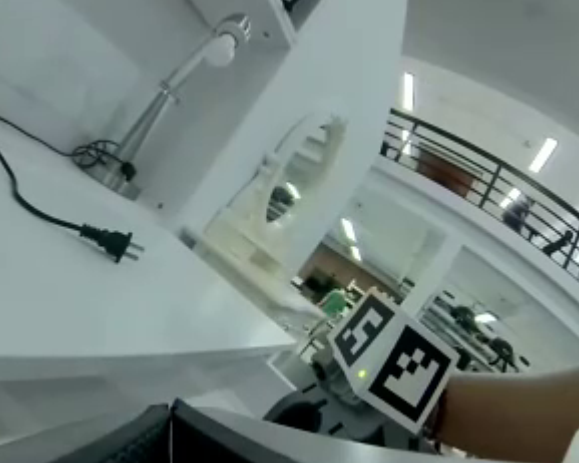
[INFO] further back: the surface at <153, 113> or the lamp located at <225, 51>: the surface at <153, 113>
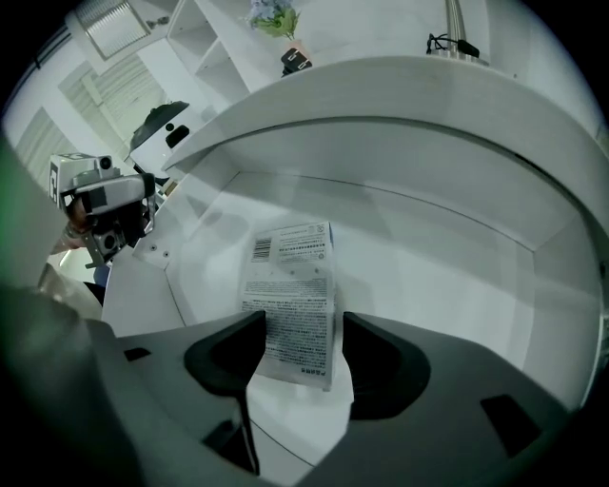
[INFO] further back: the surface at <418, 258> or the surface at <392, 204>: the surface at <392, 204>
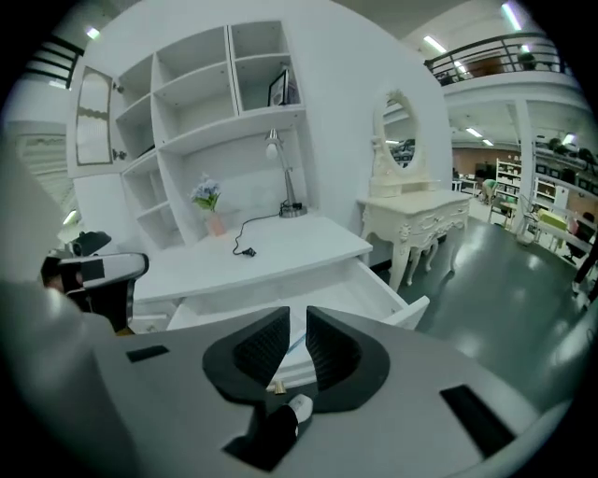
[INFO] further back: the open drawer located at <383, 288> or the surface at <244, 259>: the surface at <244, 259>
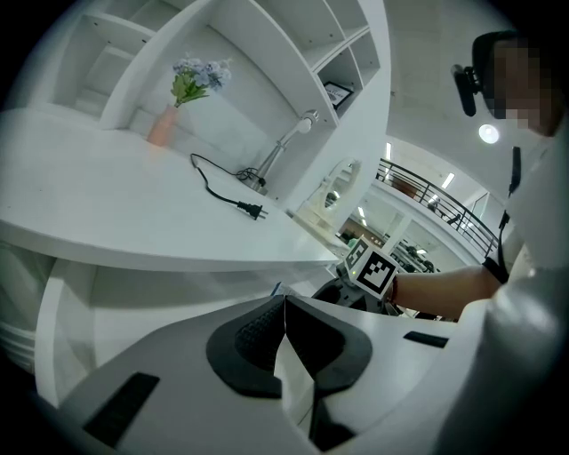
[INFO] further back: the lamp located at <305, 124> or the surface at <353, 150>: the surface at <353, 150>
